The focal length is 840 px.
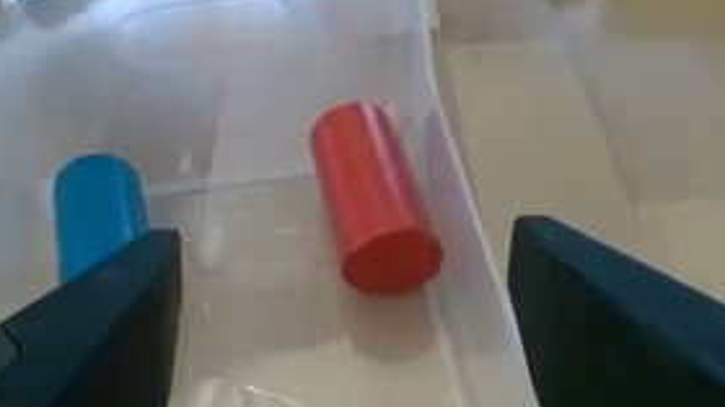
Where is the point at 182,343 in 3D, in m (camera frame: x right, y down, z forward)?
(-0.055, 0.042, 0.255)

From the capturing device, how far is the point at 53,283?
0.904 ft

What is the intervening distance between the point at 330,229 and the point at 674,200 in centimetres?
11.0

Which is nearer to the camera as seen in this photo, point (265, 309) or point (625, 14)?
point (265, 309)

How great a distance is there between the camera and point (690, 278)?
0.856 feet

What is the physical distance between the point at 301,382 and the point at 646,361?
6.75 inches

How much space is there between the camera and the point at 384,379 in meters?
0.242

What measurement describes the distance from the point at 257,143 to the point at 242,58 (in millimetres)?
61

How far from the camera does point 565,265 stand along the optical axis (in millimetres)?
93

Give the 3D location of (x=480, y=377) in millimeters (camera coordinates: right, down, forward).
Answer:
(31, 47, 241)

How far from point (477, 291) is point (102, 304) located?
0.642 feet

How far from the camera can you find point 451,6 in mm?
380

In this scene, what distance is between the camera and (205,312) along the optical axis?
10.37 inches

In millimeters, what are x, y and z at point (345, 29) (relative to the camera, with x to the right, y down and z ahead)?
(-8, -78, 373)

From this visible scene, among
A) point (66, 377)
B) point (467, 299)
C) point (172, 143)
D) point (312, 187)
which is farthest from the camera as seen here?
point (172, 143)

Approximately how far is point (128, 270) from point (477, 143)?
23.9 cm

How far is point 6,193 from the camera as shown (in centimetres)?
31.0

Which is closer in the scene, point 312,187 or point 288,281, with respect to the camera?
point 288,281

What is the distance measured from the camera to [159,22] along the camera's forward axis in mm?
393

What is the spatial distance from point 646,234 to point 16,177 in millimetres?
227

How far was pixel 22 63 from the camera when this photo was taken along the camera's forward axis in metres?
0.376

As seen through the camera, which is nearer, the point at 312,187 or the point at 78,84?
the point at 312,187

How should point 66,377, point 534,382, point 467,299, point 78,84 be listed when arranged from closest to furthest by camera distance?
point 66,377, point 534,382, point 467,299, point 78,84
